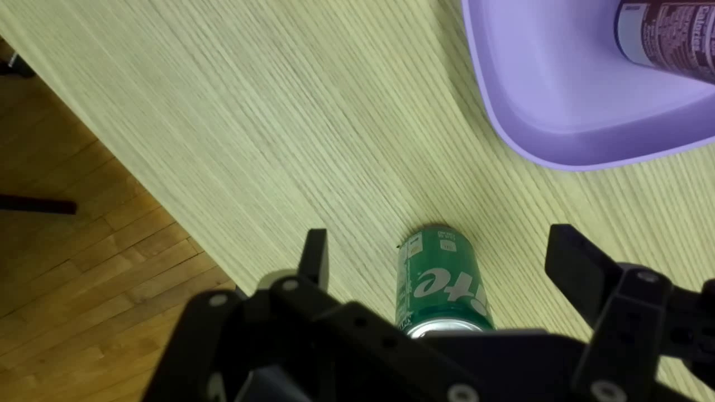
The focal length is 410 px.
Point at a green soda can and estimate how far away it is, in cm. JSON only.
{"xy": [443, 305], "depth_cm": 21.7}
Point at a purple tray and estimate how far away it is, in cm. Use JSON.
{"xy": [589, 112], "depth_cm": 25.9}
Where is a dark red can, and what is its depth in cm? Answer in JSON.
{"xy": [663, 28], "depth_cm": 19.0}
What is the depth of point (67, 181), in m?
1.16
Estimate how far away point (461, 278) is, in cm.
24.0
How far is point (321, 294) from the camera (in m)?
0.11
